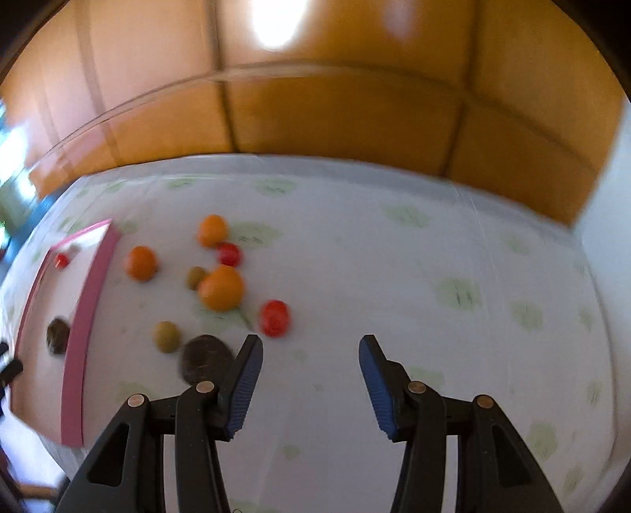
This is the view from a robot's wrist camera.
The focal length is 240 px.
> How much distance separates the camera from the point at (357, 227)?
265 mm
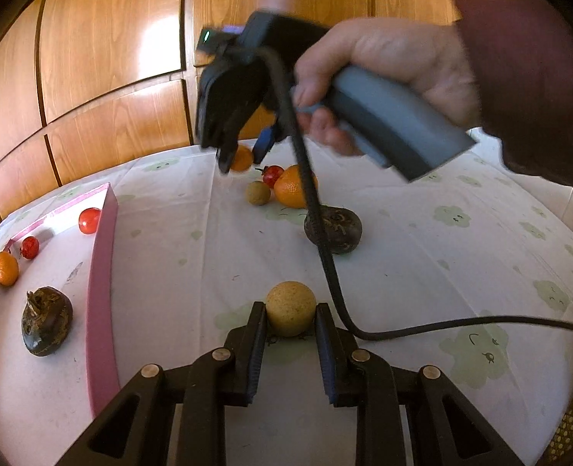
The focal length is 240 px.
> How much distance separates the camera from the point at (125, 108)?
342 mm
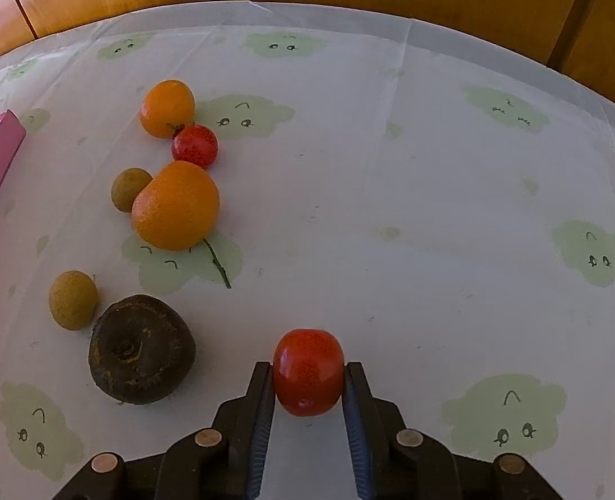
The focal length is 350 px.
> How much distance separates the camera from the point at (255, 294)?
148 mm
